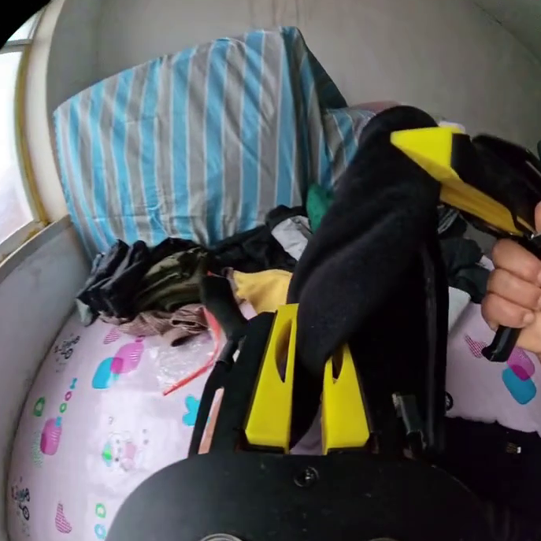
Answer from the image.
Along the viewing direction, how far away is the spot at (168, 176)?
~102.5 cm.
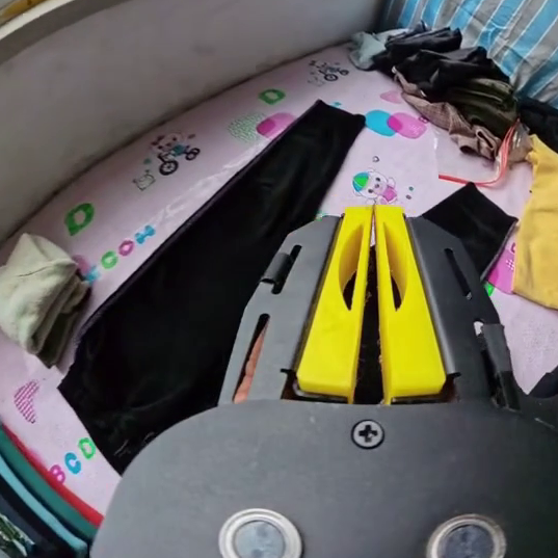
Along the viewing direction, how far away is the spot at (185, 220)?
~76.6 cm.
